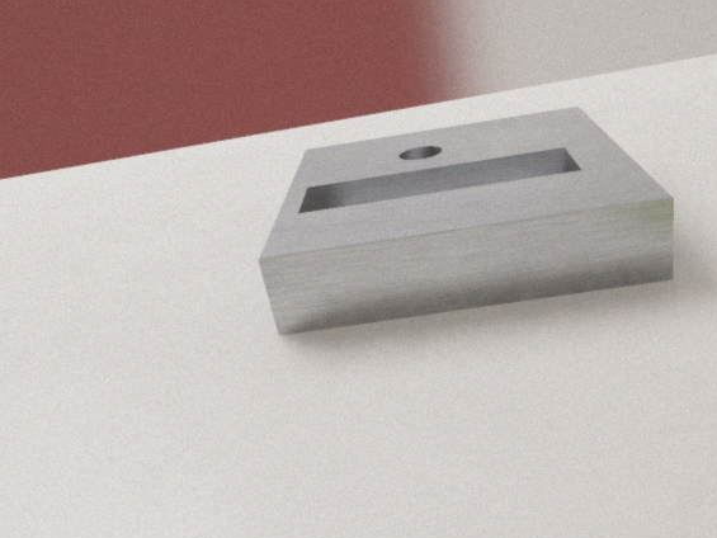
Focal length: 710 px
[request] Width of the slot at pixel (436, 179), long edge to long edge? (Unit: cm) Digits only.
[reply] 3.1
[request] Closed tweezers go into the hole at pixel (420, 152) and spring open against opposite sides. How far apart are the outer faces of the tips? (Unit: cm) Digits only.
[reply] 2.0
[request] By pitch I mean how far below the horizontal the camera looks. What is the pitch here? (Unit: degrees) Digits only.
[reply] 24
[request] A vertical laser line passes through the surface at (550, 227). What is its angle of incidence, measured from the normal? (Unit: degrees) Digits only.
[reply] 90
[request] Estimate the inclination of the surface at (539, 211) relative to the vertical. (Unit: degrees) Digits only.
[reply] 88
